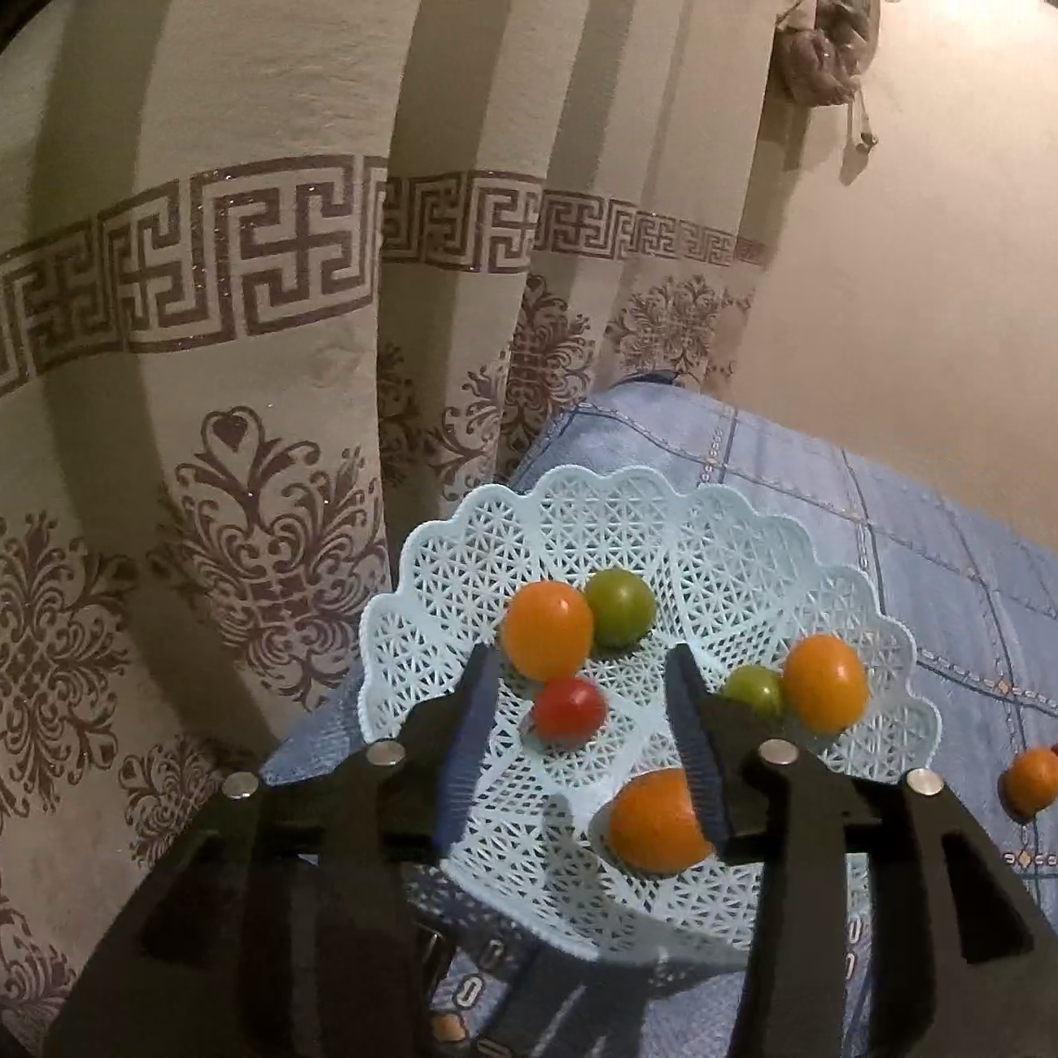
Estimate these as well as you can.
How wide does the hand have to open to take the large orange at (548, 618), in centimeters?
3.6 cm
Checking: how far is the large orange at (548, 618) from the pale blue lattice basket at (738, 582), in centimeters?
10.7 cm
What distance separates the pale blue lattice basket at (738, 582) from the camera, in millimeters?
244 mm
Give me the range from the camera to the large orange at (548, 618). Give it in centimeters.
19.1 cm
